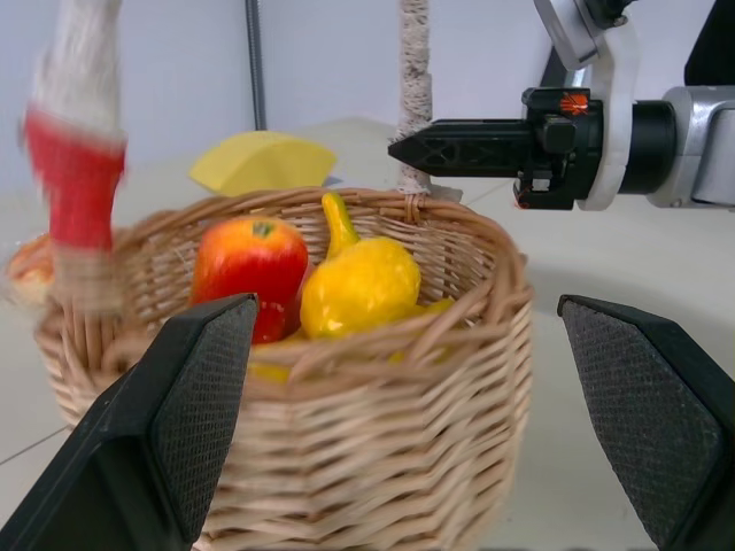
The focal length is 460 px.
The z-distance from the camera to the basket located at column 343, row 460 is 13 cm.
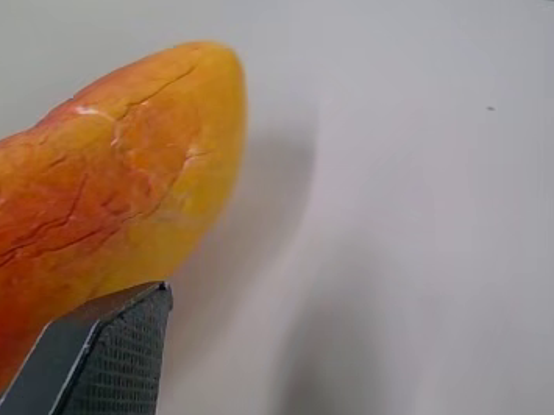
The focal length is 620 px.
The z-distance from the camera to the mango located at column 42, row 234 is 11 cm.
